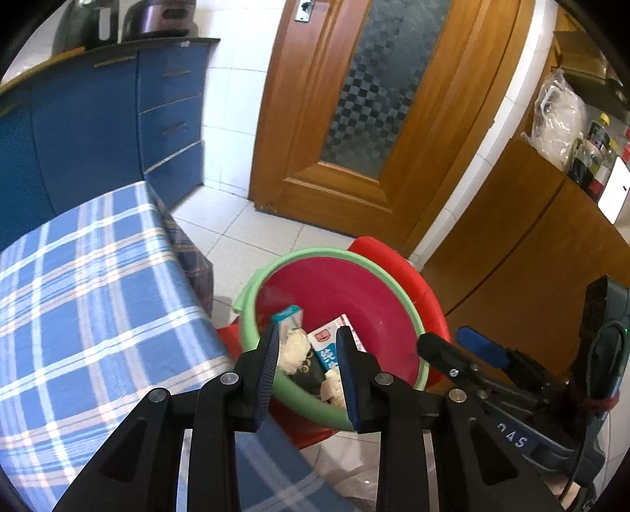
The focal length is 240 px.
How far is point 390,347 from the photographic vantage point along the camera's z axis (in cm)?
35.6

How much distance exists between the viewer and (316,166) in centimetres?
90.4

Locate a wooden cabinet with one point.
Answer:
[551, 268]

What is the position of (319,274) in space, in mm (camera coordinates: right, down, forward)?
(15, 8, 366)

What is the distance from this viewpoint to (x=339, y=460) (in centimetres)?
53.5

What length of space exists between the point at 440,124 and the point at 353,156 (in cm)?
37.3

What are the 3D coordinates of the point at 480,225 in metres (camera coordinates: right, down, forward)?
(0.569, -0.148, 0.655)

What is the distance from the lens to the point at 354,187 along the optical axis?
37.36 inches

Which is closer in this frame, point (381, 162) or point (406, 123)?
point (406, 123)

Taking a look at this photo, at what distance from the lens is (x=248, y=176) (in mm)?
1092

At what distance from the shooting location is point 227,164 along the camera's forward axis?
106.3 cm

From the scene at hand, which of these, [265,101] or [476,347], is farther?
[265,101]

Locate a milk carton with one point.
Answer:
(329, 351)

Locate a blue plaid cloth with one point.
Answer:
[91,307]

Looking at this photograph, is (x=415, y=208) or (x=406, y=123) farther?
(x=415, y=208)

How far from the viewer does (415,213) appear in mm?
977

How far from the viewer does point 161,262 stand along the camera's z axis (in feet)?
0.626

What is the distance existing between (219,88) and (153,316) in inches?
41.44

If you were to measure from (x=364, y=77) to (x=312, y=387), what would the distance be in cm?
89.8

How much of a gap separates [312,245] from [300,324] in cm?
68.9
